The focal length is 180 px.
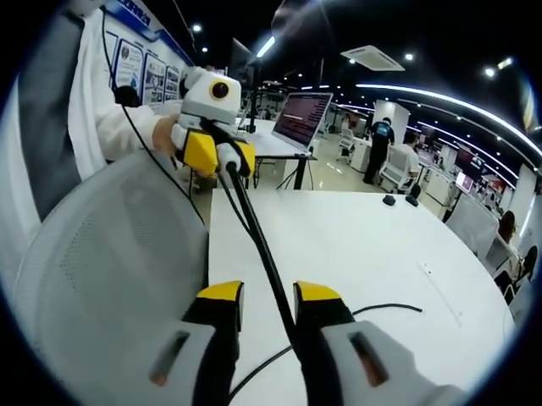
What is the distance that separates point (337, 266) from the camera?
37.5 cm

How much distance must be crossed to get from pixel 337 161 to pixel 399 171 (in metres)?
2.14

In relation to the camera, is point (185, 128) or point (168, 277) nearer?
point (185, 128)

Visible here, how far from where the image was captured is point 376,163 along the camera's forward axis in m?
2.96

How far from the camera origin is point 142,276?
184mm

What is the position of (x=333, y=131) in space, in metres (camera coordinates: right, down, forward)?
(1.993, -2.361, 5.144)

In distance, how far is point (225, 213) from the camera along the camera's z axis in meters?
0.50

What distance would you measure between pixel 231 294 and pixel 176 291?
0.706ft

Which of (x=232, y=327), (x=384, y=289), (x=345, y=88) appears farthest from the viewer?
(x=345, y=88)

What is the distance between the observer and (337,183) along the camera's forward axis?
287.7 cm

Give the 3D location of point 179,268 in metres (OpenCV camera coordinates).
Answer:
(-0.159, 0.110, 0.267)

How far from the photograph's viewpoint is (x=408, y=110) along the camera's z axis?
154.61 inches

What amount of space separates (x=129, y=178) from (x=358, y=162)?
4104 mm

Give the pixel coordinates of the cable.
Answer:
(253, 237)

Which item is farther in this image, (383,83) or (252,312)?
(383,83)

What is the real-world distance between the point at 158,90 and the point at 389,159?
3881 mm

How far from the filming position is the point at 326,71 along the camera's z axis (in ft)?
12.11

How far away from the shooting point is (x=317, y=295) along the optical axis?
87 millimetres
